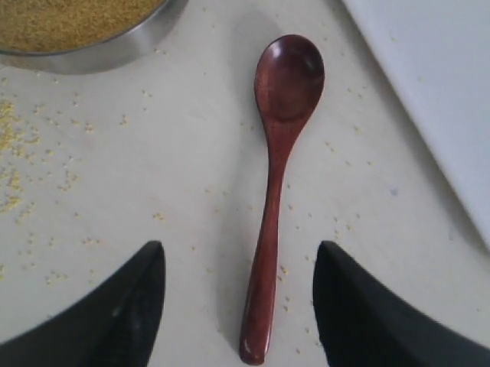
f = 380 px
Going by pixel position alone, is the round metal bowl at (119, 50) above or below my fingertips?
above
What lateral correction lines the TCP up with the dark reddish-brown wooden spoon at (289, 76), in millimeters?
30 mm right
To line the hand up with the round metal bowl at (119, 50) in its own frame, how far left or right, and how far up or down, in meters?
0.054 m left, 0.062 m up
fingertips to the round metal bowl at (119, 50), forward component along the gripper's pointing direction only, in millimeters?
77 mm
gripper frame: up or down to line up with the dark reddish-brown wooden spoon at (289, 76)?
up
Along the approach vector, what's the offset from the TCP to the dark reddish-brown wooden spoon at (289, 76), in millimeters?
127 mm
